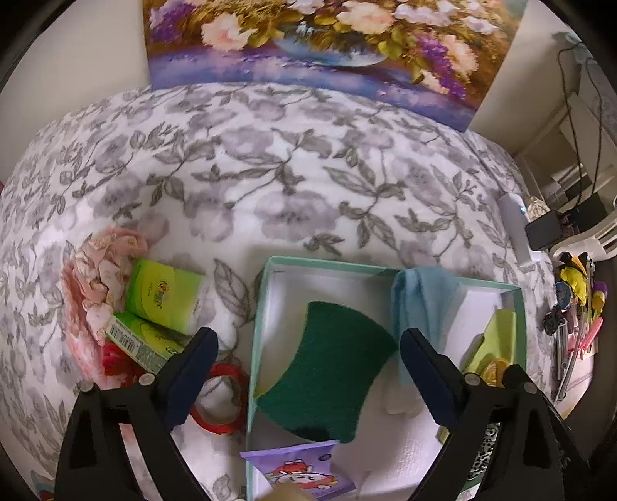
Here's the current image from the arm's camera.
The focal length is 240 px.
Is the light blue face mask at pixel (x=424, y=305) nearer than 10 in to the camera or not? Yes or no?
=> yes
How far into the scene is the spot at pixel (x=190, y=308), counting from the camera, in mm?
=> 157 mm
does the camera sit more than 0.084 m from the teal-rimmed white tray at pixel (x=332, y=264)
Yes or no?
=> yes
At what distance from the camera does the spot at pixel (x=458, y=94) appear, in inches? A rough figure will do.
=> 10 in
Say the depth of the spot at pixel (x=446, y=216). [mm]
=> 247 mm
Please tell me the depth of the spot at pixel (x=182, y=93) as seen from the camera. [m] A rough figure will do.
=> 0.27 m
